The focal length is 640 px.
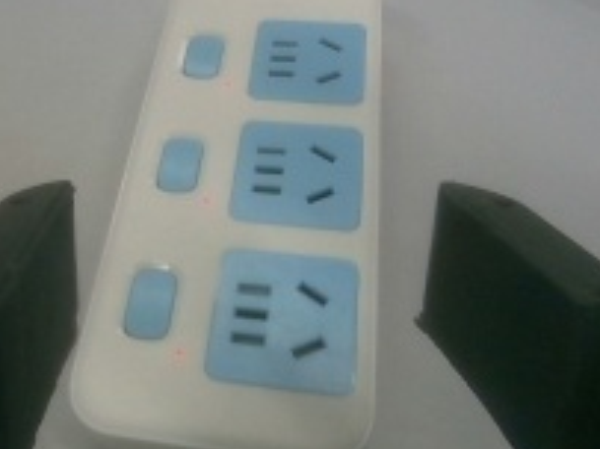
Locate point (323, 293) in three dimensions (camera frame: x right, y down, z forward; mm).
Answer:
(5, 17, 161)

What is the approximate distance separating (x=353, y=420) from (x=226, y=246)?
52 mm

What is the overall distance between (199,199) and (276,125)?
0.107 ft

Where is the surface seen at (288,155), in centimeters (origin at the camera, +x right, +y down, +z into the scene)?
(-0.4, -2.0, 18.1)

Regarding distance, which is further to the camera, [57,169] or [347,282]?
[57,169]

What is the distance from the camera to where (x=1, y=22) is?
0.245m

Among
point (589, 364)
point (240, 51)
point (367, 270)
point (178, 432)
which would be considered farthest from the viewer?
point (240, 51)

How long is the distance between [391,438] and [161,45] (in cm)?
13.5

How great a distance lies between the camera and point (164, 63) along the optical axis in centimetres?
19.8

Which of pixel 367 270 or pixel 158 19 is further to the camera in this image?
pixel 158 19

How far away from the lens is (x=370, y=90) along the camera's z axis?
0.194 meters

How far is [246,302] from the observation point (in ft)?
0.522

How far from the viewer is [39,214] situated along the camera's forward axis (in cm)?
8.5

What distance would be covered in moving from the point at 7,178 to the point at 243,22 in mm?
97

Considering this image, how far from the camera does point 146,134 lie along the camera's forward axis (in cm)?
18.5

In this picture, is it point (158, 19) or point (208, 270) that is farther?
point (158, 19)

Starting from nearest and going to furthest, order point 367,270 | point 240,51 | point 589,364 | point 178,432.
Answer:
point 589,364, point 178,432, point 367,270, point 240,51

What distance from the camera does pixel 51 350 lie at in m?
0.084

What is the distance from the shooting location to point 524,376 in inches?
3.33

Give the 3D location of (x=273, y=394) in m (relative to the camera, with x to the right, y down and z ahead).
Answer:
(-0.007, 0.038, 0.149)

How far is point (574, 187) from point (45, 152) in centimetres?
17.4

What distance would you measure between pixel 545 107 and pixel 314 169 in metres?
0.099

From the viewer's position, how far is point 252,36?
0.204m
